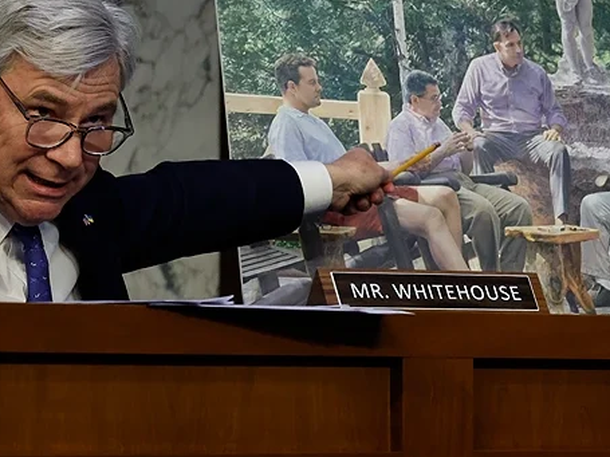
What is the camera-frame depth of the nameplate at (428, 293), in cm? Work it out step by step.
Edges: (310, 287), (543, 293)
Actual size parallel to the image plane: about 27.5 cm
Size in pixels = sqrt((543 - 310)^2 + (293 - 287)^2) = 233 px
Focal length: about 3210 px
Depth = focal length * actual size / size in pixels = 3210 * 27.5 / 233 = 378.9 cm
